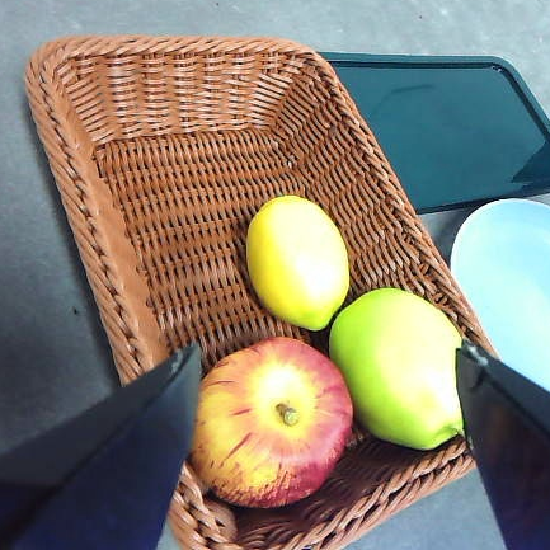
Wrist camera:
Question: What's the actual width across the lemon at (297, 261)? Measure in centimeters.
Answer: 5.7 cm.

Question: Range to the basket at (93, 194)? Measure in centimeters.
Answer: 28.0 cm.

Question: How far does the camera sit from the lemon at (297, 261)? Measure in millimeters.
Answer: 305 mm.

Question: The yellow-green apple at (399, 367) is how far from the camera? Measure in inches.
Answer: 11.0 in.

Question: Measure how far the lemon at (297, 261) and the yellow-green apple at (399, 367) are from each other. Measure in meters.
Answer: 0.076 m.

